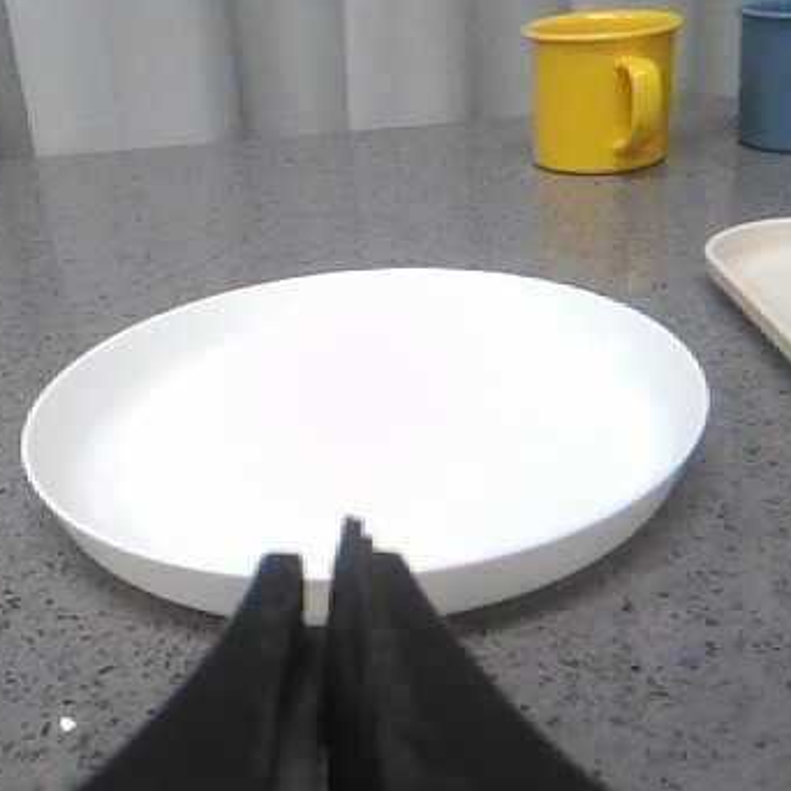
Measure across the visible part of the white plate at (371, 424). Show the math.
Actual size ≈ 16.8 cm
Edges: (24, 469), (707, 421)
Size in the image = √((707 - 24)² + (469 - 421)²) = 685 px
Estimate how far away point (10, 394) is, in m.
0.386
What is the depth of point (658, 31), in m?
0.539
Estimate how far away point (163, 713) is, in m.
0.085
